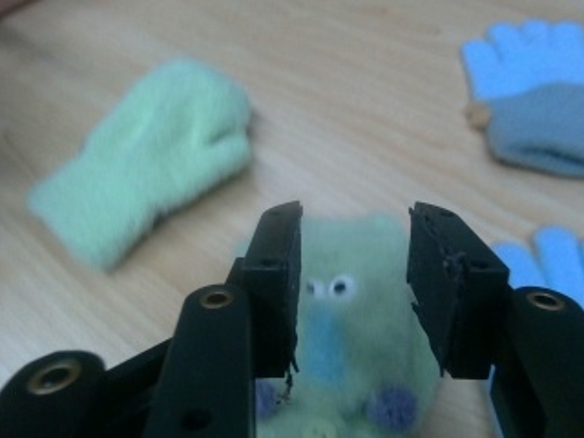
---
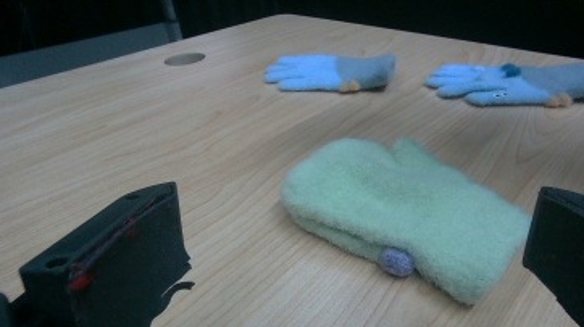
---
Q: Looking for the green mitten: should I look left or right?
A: right
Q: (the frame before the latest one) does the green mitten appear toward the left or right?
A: left
